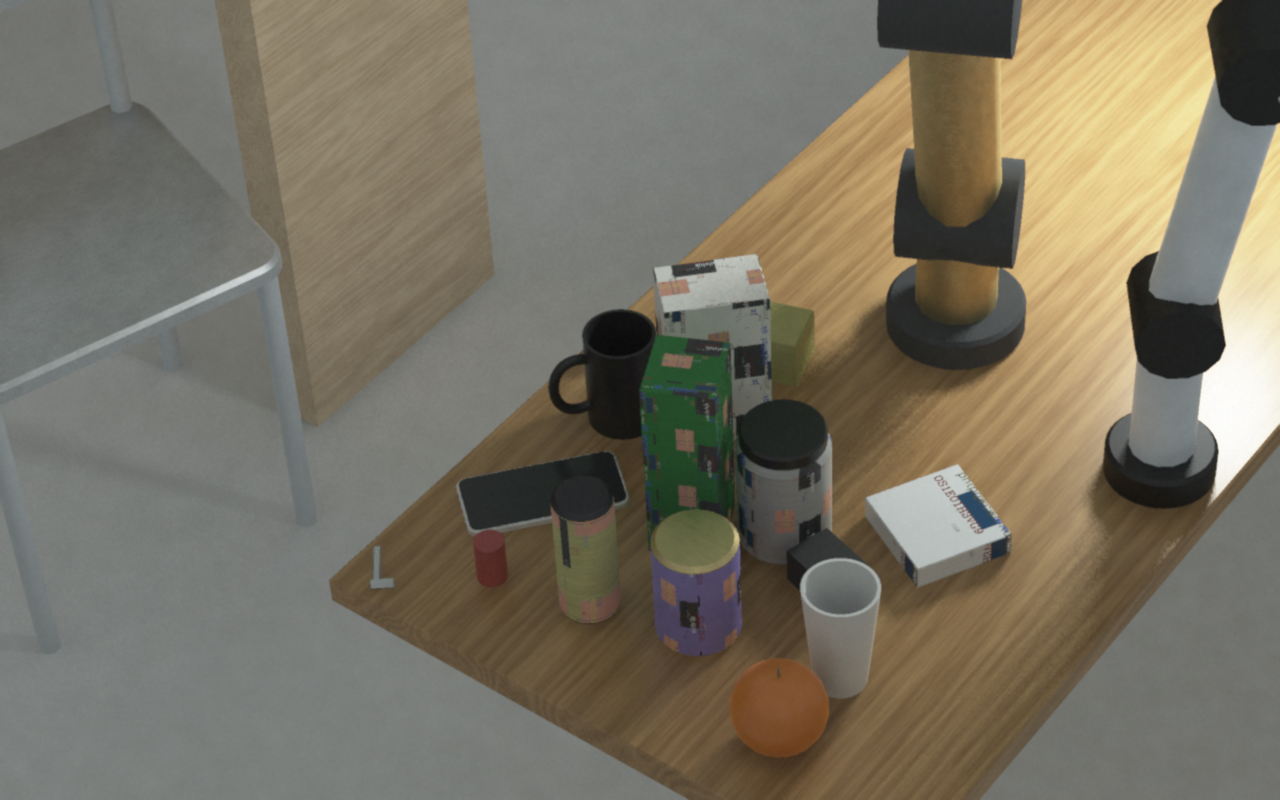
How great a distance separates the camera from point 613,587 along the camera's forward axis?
2.592 meters

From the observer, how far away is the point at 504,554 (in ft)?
8.637

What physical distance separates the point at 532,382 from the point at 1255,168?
75.01 inches

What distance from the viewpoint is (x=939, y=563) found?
2618mm

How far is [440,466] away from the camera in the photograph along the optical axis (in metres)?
4.120

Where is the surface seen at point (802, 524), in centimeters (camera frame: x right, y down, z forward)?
(14.0, 10.7, 261.5)

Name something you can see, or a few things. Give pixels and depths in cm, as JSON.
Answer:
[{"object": "mug", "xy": [610, 372], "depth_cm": 272.0}, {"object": "hex key", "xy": [377, 571], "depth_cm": 265.7}]

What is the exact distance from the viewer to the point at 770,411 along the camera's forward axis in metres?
2.606

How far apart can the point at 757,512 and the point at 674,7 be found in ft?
7.745

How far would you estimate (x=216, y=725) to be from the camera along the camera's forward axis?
380.0 centimetres

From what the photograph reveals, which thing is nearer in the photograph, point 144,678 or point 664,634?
point 664,634

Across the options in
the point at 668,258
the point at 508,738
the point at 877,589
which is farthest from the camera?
the point at 668,258

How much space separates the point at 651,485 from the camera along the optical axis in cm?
261.4

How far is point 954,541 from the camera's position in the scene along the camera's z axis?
263.2cm

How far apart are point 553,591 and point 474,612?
71mm

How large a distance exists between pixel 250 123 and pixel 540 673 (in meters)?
1.456

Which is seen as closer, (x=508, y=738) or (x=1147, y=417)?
(x=1147, y=417)

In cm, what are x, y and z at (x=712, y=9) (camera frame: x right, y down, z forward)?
(11.6, -62.2, 485.0)
